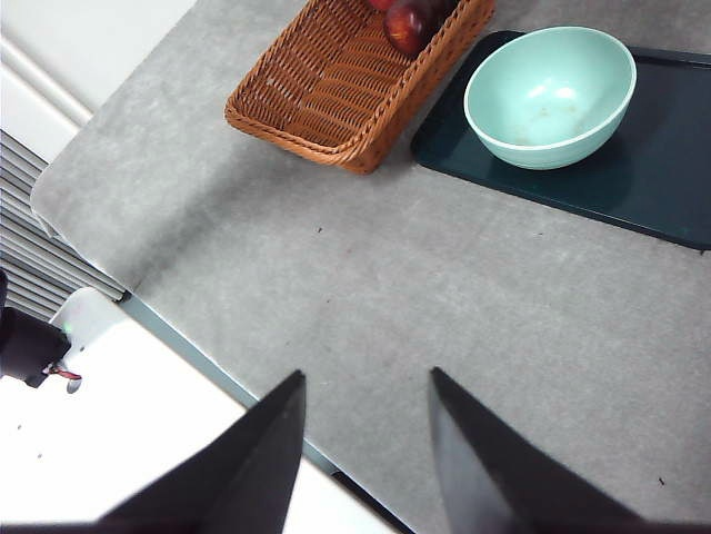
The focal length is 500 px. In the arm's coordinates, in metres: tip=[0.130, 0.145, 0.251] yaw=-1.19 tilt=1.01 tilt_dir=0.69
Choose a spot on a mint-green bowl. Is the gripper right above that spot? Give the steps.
Mint-green bowl: at (547, 99)
Spot straight below the gripper: (528, 508)
Gap right in the picture ≈ 0.068 m
Gap up in the picture ≈ 0.305 m
Picture right, in the arm's axes = (cos(yaw), sin(yaw)) = (cos(-1.19), sin(-1.19)) = (0.372, -0.928)
Picture up, in the arm's axes = (-sin(yaw), cos(yaw)) = (0.928, 0.372)
Move = gap right · picture right + gap up · picture up = 0.068 · (0.372, -0.928) + 0.305 · (0.928, 0.372) = (0.308, 0.050) m
New position = tip + move = (0.130, 0.145) + (0.308, 0.050) = (0.438, 0.195) m
Length of the move = √(0.308² + 0.050²) = 0.312 m
Lined up (within 0.02 m)? 0.312 ≥ 0.02, so no
